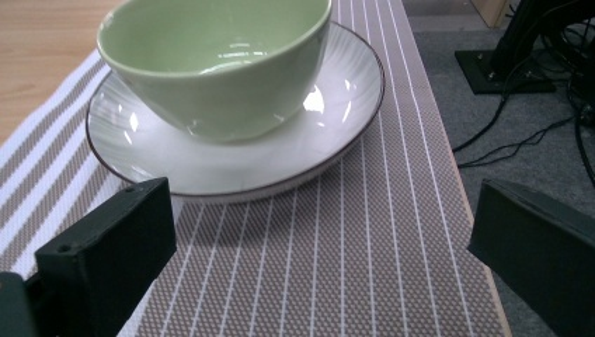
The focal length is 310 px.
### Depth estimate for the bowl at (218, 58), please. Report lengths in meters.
0.220

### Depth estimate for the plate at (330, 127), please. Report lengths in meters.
0.191

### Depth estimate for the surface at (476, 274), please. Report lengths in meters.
0.136

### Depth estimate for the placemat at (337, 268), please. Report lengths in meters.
0.143

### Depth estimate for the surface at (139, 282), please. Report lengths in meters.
0.071

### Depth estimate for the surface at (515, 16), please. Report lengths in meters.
1.102

